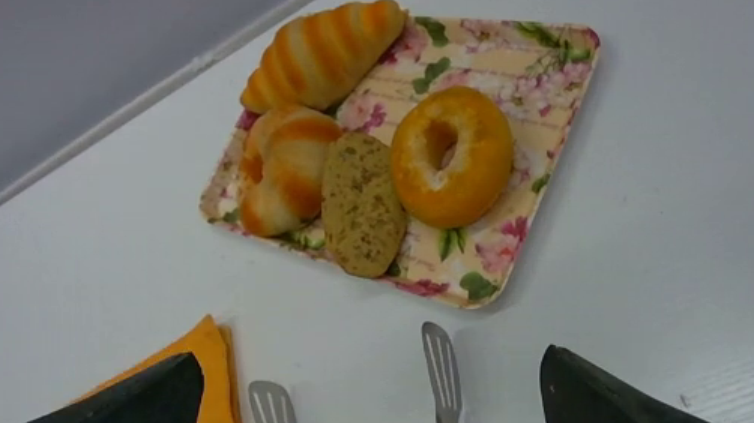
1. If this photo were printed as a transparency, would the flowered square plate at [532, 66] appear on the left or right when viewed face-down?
left
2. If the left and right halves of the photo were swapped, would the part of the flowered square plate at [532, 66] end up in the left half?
yes
